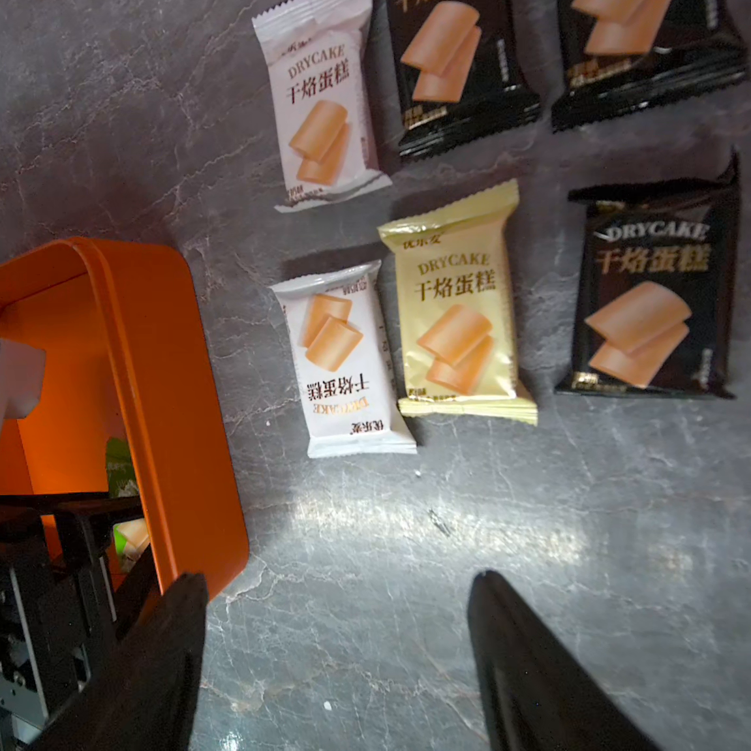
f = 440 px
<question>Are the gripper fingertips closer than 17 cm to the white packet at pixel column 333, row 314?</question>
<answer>Yep.</answer>
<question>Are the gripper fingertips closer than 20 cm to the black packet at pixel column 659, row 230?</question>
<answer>Yep.</answer>
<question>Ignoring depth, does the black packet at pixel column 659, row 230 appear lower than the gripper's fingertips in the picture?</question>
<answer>Nope.</answer>
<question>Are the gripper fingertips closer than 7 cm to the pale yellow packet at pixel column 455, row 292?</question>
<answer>Nope.</answer>
